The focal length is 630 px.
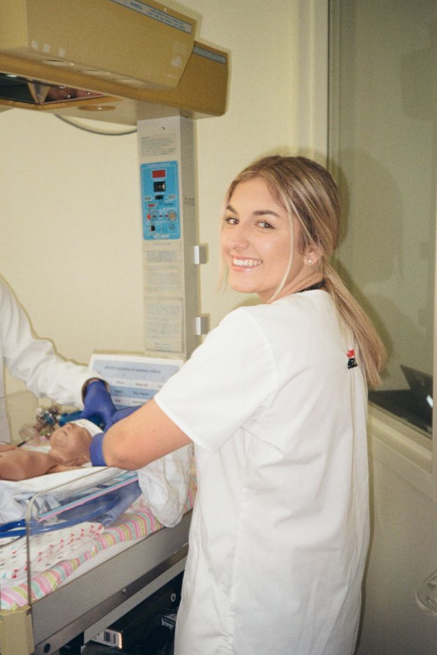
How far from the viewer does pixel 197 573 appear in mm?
1148

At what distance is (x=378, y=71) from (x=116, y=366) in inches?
51.0

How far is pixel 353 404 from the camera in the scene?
46.8 inches

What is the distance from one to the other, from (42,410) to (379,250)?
120cm

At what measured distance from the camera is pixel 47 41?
3.54 ft

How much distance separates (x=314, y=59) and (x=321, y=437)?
1868mm

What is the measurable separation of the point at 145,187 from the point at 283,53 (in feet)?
4.42

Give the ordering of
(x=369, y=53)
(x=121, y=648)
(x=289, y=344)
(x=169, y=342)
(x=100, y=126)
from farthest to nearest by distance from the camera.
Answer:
(x=100, y=126), (x=369, y=53), (x=169, y=342), (x=121, y=648), (x=289, y=344)

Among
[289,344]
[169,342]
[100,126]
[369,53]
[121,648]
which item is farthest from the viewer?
[100,126]

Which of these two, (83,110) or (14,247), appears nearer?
(83,110)

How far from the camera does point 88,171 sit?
283cm

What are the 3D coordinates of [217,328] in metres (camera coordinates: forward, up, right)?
(1.03, 0.00, 0.00)

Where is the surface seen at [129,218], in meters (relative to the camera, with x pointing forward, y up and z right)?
(2.83, 0.49, -0.40)

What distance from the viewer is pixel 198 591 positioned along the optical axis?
1.14 m

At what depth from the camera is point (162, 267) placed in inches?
66.2

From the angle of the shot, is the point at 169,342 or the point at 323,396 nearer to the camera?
the point at 323,396

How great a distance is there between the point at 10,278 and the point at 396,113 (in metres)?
1.90

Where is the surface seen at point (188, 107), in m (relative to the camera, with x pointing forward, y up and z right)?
(1.53, 0.53, -0.07)

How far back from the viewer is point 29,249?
2937 mm

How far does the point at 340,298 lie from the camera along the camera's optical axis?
3.91 feet

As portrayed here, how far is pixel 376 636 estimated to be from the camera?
194cm

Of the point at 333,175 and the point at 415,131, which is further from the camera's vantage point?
the point at 333,175

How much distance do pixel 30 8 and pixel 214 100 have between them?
0.63 meters
